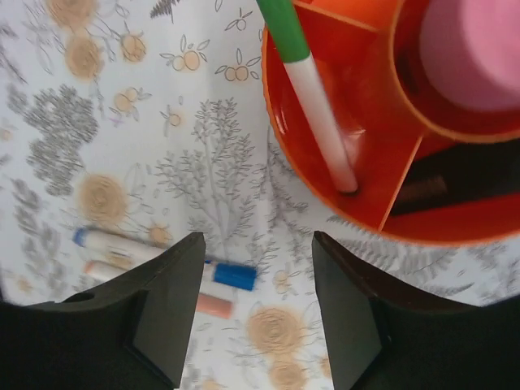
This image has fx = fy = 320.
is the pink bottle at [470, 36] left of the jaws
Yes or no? No
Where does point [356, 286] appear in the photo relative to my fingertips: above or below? Below
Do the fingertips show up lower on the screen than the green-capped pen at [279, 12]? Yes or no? Yes
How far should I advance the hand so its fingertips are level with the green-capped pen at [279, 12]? 0.047 m
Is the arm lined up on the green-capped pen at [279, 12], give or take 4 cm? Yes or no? No
